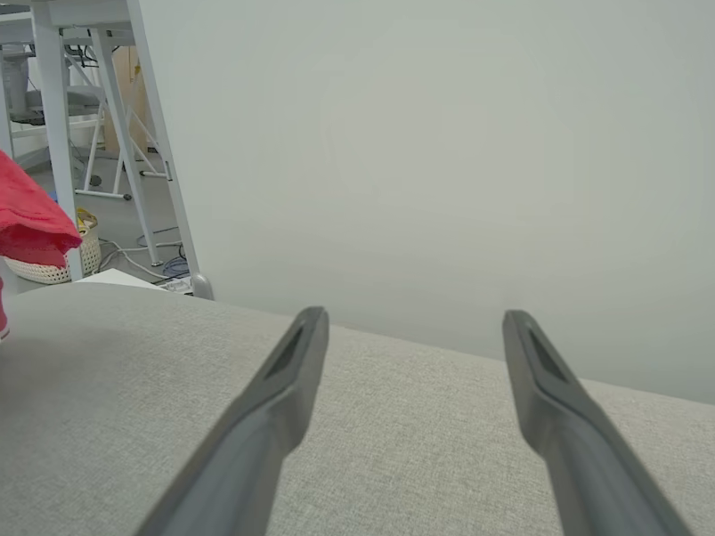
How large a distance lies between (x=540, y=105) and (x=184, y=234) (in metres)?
0.666

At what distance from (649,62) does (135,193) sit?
4.843 ft

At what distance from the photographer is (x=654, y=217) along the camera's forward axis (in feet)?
1.501

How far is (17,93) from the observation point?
2209 millimetres

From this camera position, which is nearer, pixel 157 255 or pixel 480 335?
pixel 480 335

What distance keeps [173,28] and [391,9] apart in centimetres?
35.3

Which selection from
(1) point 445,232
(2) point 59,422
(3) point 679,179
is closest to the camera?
(2) point 59,422

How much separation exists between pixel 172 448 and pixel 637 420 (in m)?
0.347

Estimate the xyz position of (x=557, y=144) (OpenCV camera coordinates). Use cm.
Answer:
(22.7, -14.0, 47.8)

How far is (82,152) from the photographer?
2654 mm

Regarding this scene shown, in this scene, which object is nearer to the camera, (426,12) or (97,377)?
(97,377)

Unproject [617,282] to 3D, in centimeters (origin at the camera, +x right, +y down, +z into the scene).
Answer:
(31.8, 1.8, 50.4)

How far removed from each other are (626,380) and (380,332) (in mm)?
365

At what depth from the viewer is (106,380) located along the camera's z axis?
15.14 inches

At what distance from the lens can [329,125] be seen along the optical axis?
61.1cm

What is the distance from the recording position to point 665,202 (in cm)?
44.7

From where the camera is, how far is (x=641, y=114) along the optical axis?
16.84 inches

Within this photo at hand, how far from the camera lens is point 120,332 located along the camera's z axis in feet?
1.511

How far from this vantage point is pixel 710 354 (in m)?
0.482

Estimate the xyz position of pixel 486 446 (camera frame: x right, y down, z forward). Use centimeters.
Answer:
(9.0, 12.5, 29.4)

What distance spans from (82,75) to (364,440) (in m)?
2.745

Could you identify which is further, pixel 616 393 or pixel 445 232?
pixel 445 232

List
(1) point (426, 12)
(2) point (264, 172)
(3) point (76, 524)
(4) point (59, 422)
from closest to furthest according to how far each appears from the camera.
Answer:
(3) point (76, 524), (4) point (59, 422), (1) point (426, 12), (2) point (264, 172)
